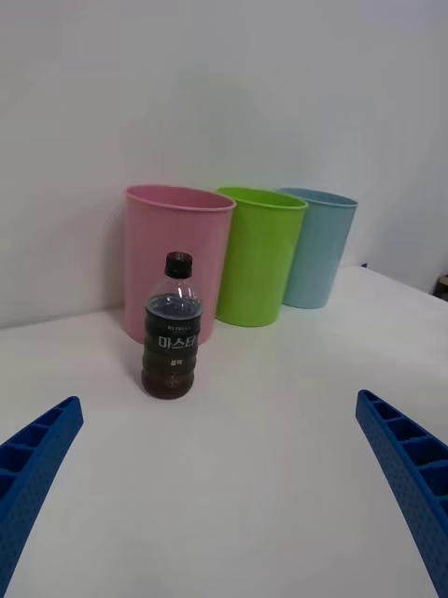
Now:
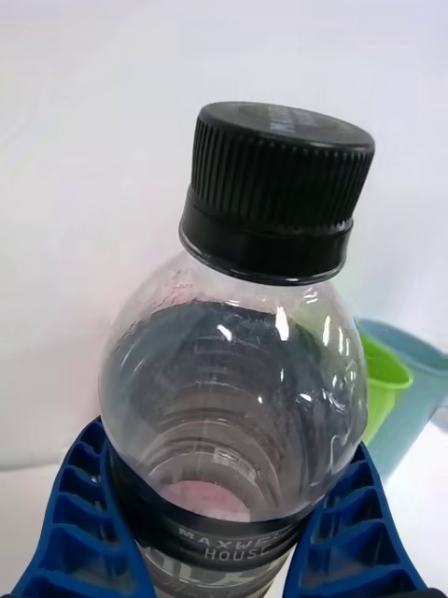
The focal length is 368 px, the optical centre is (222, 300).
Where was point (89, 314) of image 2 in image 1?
[81, 195]
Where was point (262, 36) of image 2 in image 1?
out of view
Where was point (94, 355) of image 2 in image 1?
[92, 225]
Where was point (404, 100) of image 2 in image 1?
out of view
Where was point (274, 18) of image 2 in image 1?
out of view
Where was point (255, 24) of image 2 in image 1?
out of view
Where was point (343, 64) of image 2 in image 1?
out of view
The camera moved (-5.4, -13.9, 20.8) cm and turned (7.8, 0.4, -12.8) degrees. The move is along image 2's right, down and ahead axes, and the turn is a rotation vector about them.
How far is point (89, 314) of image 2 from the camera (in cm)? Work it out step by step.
In image 1: (81, 195)
Lens distortion: small
With the camera's turn undone = (81, 195) rotated by (-7.8, -0.4, 12.8) degrees = (103, 219)
Disparity in y = 219 - 314 = -95 px
Pixels from centre = 219 - 300 = -81 px
Depth = (focal length * move down - pixels from centre * move ahead) / disparity = (368 * (-13.9) - (-81) * 20.8) / (-95) = (-5115.2 - (-1684.8)) / (-95) = -3430.4 / (-95) = 36.1 cm
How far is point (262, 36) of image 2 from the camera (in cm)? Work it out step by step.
In image 1: out of view, so can't triangulate
Estimated depth ≈ 32.8 cm
